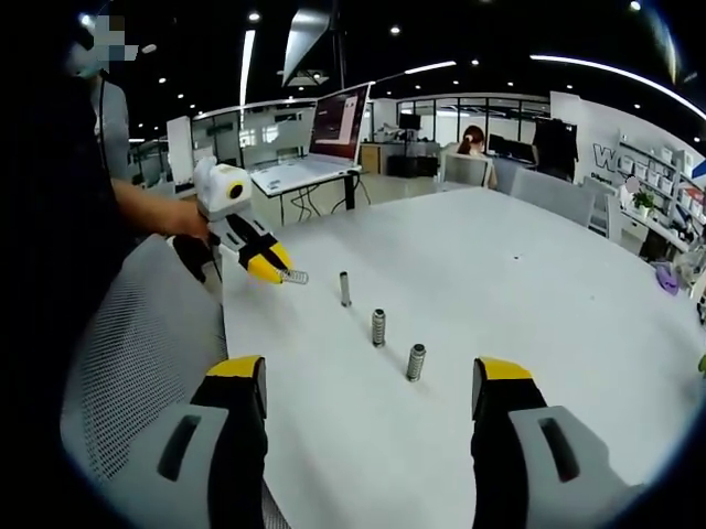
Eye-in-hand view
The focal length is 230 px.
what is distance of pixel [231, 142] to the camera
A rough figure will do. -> 15 feet
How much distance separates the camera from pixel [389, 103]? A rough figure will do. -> 17 feet
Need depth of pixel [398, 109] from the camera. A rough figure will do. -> 17 feet
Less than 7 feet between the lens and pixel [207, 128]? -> no
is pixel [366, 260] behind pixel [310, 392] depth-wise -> yes
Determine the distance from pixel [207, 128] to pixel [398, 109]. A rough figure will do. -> 17 feet
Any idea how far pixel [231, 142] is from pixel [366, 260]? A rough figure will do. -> 20 feet
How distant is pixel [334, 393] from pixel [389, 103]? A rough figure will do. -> 22 feet
